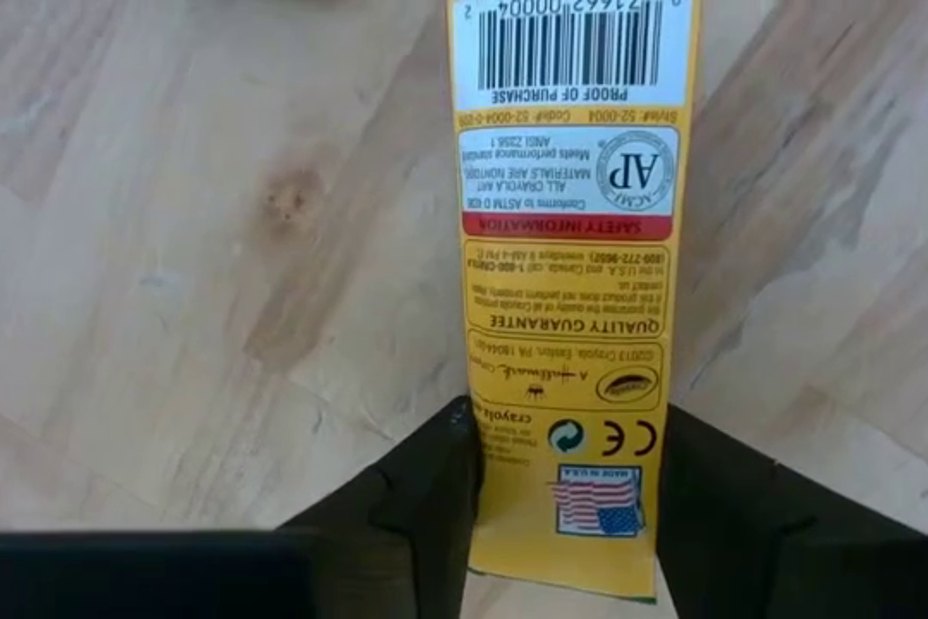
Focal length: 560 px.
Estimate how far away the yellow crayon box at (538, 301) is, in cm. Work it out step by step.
Actual size ≈ 3.1 cm
Edges: (464, 301), (672, 301)
Apparent size = 672 - 464 = 208 px
Distance from the camera = focal length * actual size / apparent size = 560 * 3.1 / 208 = 8.3 cm
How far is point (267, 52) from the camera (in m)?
0.10
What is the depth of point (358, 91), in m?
0.10
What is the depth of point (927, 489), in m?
0.11
